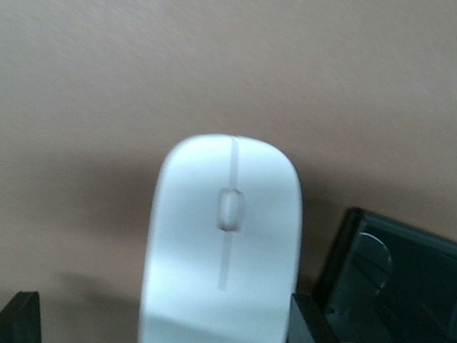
* **the mouse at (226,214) L/R of the fingertips:** Right.
* **the mouse vert. offset from the tool axis, wrist cam:** 3 centimetres up.
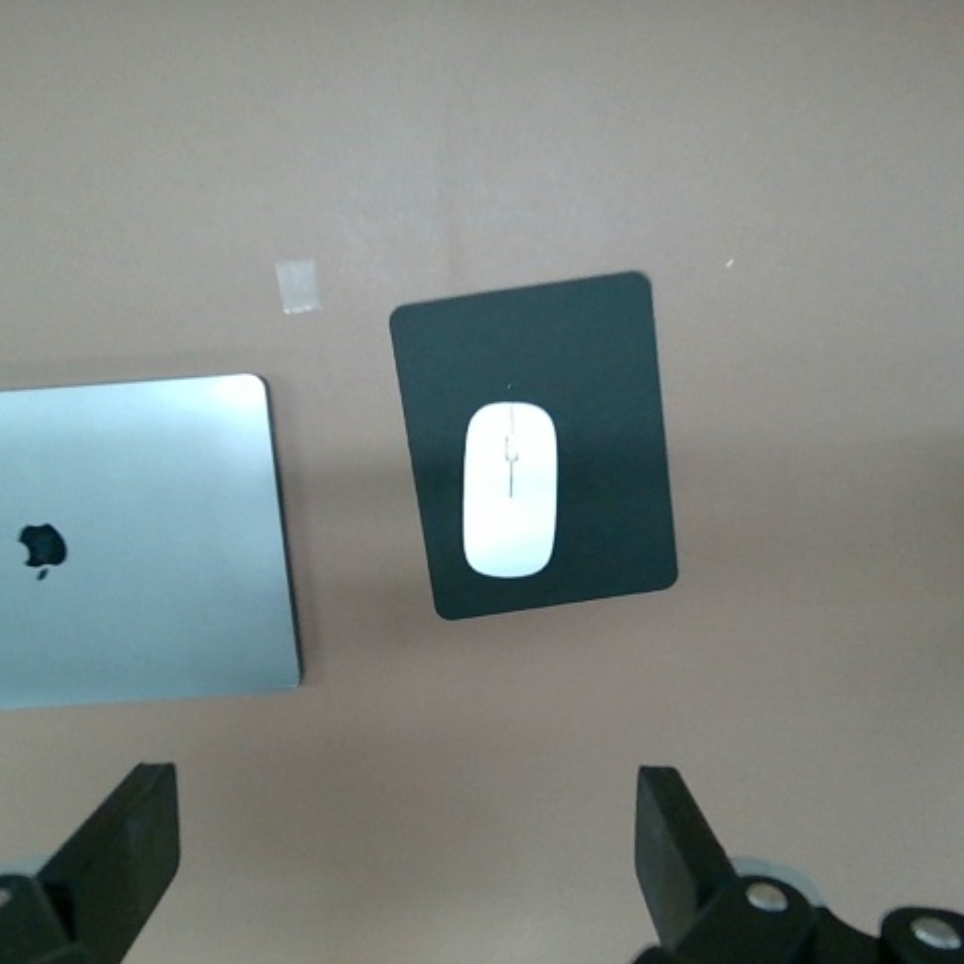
* **the mouse L/R of the fingertips:** Right.
* **the mouse vert. offset from the tool axis, wrist cam:** 6 centimetres up.
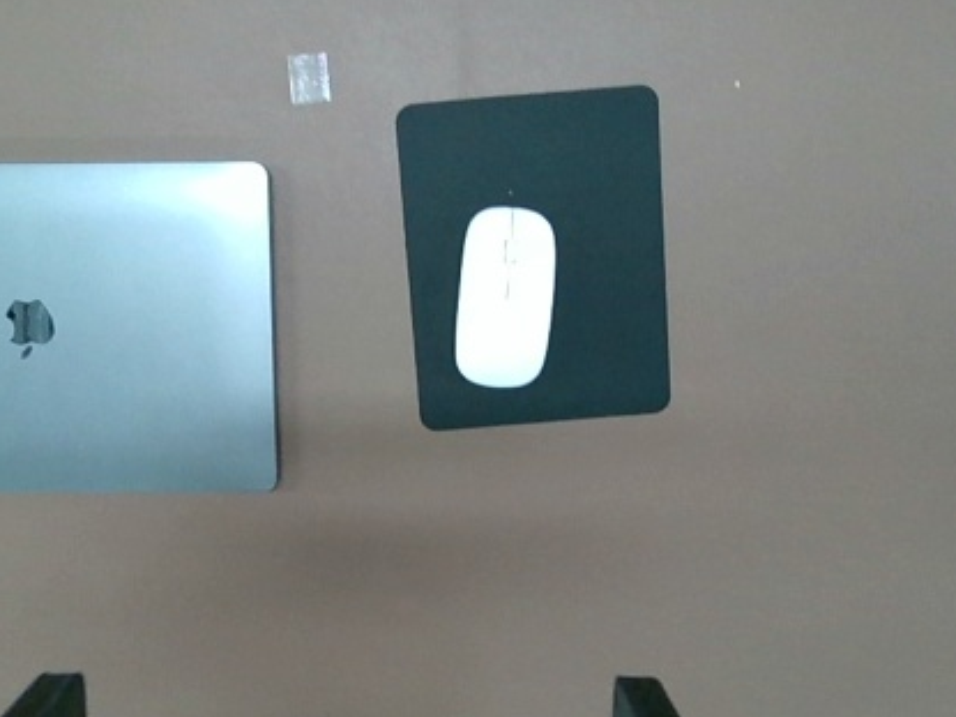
* **the mouse L/R of the fingertips:** Right.
* **the mouse vert. offset from the tool axis, wrist cam:** 8 centimetres up.
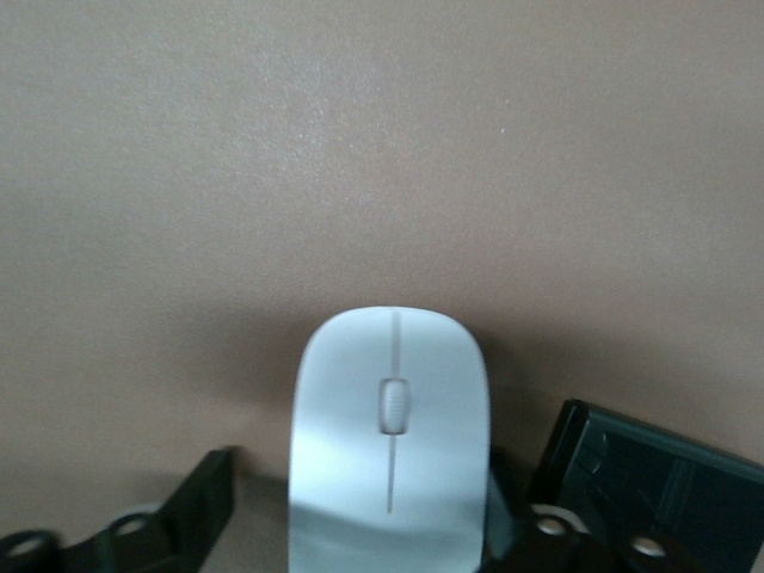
* **the mouse L/R of the fingertips:** Right.
* **the mouse vert. offset from the tool axis, wrist cam:** 3 centimetres up.
